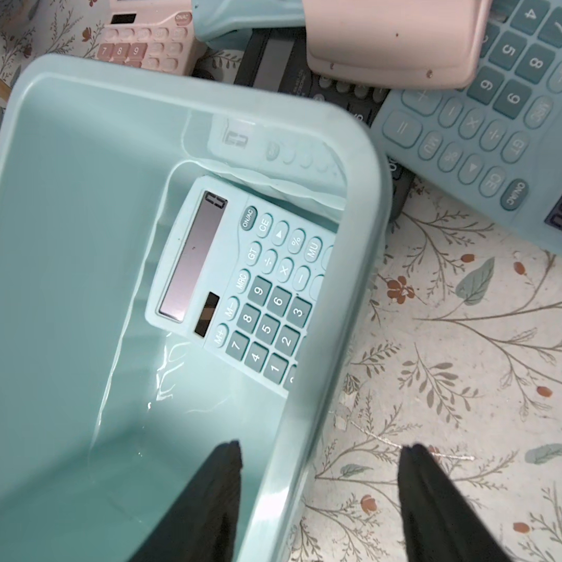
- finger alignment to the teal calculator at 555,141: 131 mm to the right / 56 mm up.
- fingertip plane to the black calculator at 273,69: 240 mm.
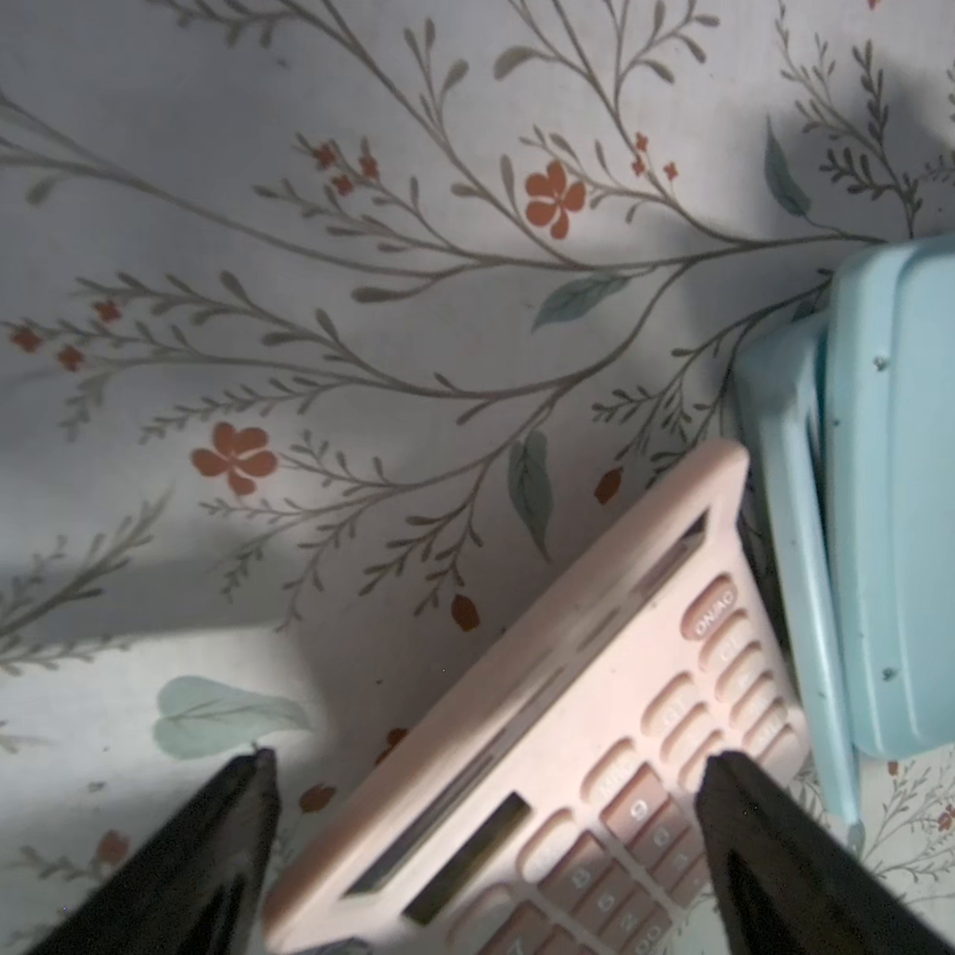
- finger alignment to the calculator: 8 mm to the right / 29 mm down.
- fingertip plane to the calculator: 8 mm.
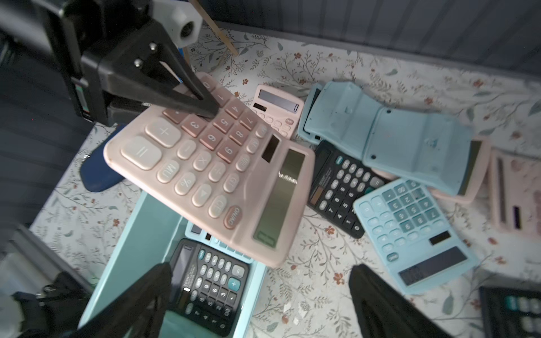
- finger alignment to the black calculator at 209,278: 100 mm to the left / 246 mm down.
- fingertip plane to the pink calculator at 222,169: 77 mm.
